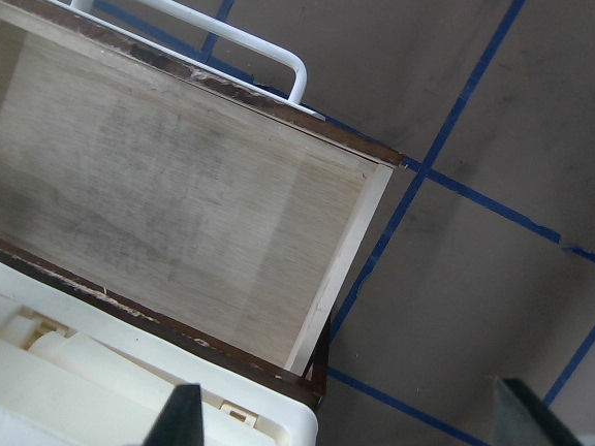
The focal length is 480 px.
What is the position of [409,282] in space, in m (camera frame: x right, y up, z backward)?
(0.116, -0.061, -0.493)

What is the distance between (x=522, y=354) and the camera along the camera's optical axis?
1.627 ft

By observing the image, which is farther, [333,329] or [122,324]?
[333,329]

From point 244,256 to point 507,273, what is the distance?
0.275 meters

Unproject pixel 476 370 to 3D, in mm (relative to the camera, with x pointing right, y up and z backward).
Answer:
(189, -156, -504)

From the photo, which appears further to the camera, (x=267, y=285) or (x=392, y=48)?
(x=392, y=48)

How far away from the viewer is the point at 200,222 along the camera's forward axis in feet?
1.227

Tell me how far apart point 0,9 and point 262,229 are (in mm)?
226

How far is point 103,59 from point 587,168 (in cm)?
43.1

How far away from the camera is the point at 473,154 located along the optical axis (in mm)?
461

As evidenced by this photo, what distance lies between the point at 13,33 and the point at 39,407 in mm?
280

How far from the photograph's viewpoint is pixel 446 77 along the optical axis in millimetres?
449

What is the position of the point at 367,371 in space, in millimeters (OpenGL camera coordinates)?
(75, -160, -518)

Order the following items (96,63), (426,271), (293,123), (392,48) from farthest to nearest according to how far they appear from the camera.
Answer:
(426,271)
(392,48)
(96,63)
(293,123)

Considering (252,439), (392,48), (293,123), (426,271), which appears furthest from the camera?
(426,271)

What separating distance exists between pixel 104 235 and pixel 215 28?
18.0 cm

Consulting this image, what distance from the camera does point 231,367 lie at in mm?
302

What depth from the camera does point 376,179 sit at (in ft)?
1.044

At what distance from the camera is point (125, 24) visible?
1.548 feet

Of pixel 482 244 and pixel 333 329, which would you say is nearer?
pixel 482 244

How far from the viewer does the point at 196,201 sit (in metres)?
0.372

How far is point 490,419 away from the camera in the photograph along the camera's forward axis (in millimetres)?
514

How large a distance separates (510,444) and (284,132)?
22.9 cm
